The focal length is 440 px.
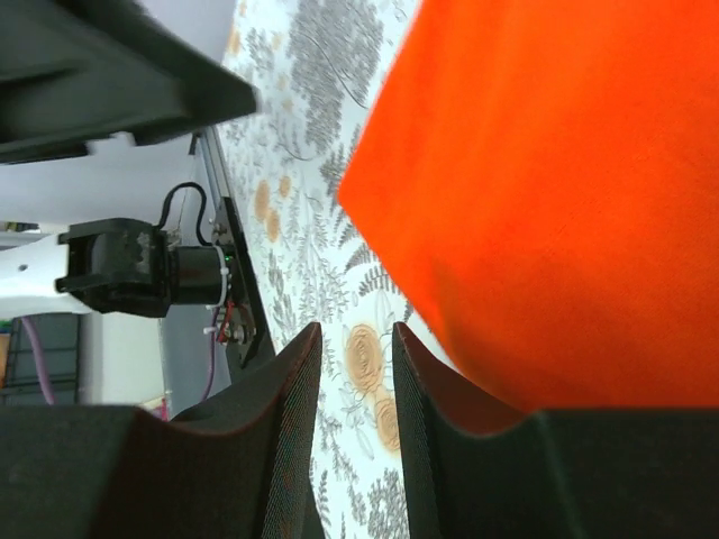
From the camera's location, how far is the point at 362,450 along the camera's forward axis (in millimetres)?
255

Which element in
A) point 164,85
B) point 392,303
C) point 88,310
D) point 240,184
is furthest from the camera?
point 240,184

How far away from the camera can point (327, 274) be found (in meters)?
0.296

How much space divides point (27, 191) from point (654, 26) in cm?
75.5

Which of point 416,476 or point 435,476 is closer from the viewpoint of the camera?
point 435,476

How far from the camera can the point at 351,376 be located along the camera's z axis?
267mm

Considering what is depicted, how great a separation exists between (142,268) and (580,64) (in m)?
0.379

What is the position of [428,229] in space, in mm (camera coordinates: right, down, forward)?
(25, -17, 164)

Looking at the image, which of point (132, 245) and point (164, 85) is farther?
point (132, 245)

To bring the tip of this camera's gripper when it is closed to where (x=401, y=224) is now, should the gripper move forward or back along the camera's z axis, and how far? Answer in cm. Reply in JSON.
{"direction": "forward", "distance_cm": 3.4}

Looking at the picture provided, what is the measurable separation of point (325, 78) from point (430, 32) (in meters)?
0.161

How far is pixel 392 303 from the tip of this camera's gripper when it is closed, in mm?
86

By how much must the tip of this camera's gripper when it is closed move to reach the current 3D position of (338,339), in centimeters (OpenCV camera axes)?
(-1.2, 2.2, 13.3)

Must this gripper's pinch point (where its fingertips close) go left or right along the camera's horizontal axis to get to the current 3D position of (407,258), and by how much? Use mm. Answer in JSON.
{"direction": "right", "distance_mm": 20}

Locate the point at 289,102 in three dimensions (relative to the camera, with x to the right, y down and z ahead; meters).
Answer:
(-0.058, -0.141, 0.361)

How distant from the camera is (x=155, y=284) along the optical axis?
0.403 meters

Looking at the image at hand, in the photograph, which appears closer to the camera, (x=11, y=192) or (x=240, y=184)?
(x=240, y=184)

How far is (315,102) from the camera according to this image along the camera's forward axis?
320mm

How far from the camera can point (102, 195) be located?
674 millimetres

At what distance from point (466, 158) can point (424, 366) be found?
76 mm

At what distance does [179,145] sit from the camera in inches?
25.93

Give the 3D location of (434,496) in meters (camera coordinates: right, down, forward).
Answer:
(0.011, 0.032, 0.063)

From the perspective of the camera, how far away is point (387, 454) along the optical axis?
9.24 inches

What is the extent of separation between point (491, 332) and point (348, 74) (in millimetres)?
208

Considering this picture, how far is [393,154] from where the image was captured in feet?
0.616

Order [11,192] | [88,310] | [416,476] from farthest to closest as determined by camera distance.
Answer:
[11,192] → [88,310] → [416,476]

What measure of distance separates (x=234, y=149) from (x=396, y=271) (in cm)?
37.4
